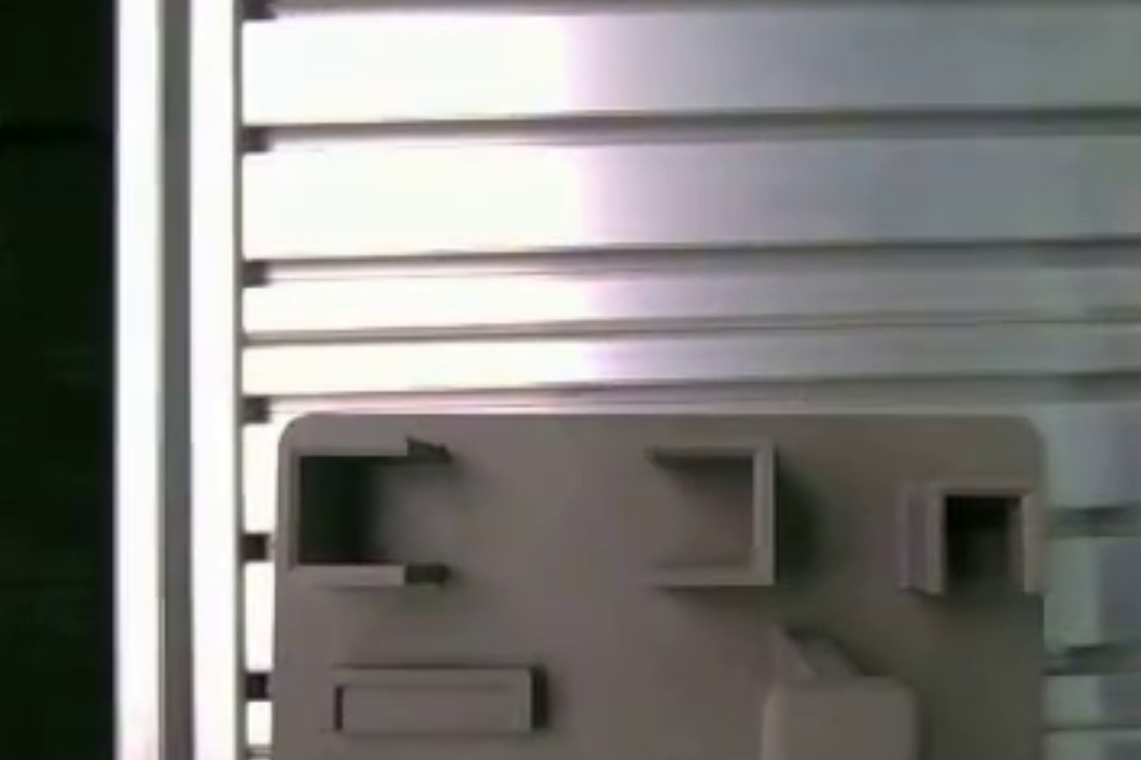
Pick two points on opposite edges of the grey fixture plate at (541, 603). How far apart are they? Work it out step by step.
Actual span ≈ 21.9 cm
Edges: (273, 743), (1045, 743)
Span in pixels = 1045 - 273 = 772 px
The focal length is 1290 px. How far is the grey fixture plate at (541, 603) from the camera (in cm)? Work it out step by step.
Distance from the camera = focal length × actual span / span in pixels = 1290 × 21.9 / 772 = 36.6 cm
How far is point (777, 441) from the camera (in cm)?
36.9
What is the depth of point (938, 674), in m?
0.365
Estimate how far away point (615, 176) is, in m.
0.377
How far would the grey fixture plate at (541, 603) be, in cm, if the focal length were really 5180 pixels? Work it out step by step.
Distance from the camera = focal length × actual span / span in pixels = 5180 × 21.9 / 772 = 146.9 cm
